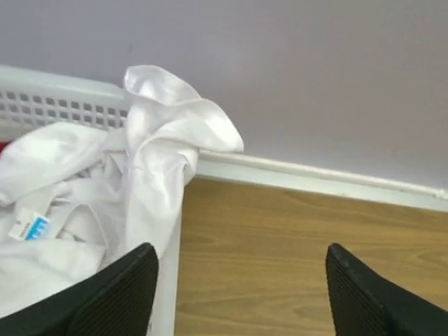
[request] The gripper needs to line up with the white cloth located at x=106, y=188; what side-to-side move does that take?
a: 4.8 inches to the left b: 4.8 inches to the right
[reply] a
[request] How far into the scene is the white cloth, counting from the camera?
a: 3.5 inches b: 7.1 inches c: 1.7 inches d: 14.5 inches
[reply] d
